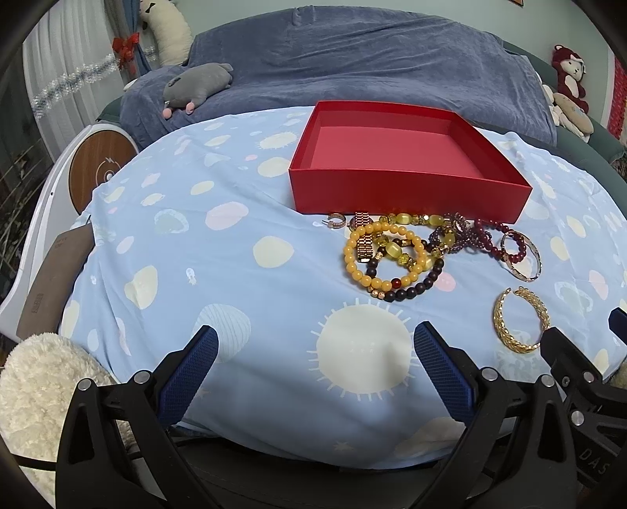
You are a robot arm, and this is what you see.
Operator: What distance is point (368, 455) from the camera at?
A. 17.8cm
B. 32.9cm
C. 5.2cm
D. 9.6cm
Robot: D
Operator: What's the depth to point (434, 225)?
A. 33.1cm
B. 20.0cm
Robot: B
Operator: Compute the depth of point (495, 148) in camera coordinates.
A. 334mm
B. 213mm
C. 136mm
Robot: B
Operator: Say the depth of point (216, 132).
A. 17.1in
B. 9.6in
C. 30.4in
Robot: A
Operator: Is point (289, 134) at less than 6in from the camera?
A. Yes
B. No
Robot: B
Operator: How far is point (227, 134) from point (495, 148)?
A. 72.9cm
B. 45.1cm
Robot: B
